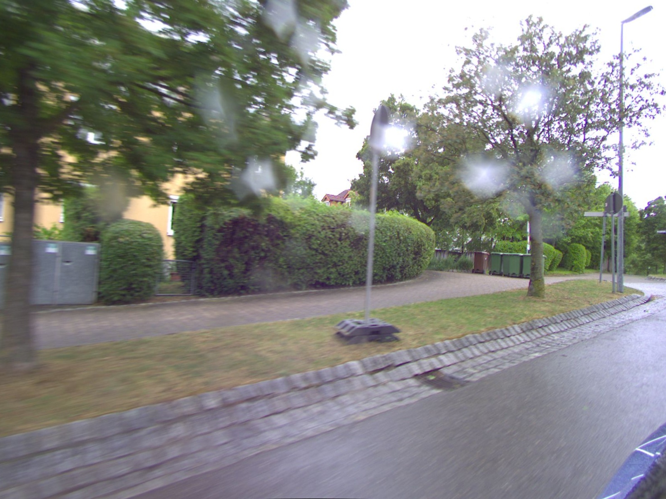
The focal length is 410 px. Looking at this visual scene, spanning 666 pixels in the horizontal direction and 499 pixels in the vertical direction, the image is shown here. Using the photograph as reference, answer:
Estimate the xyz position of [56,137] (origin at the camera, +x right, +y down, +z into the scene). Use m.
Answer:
(-3.08, -1.20, 4.47)

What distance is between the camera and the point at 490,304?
8191 mm

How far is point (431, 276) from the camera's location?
51.2 ft

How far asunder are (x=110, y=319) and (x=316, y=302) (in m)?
4.15

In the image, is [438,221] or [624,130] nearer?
[624,130]

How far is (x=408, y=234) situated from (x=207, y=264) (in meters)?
7.17

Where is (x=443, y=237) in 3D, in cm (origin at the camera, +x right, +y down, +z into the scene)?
(866, -93, 3282)

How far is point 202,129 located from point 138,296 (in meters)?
6.08

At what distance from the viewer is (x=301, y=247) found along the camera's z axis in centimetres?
1067

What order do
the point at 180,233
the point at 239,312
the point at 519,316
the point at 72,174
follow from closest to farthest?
the point at 72,174, the point at 519,316, the point at 239,312, the point at 180,233

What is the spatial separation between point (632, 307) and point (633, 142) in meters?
3.92

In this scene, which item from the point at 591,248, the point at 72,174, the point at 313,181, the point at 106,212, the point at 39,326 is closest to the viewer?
the point at 72,174

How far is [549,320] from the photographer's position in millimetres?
7516

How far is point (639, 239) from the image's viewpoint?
42631 mm

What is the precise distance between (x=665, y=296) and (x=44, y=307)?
52.4ft

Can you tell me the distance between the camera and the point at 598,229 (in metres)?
32.7

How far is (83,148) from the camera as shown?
4.96 metres

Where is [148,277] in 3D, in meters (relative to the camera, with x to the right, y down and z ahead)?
(-3.83, 0.56, 8.46)

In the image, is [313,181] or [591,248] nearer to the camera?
[313,181]

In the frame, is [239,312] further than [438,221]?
No

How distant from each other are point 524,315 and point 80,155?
7.05m

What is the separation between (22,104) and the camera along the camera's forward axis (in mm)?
3482

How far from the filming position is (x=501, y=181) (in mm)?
9148
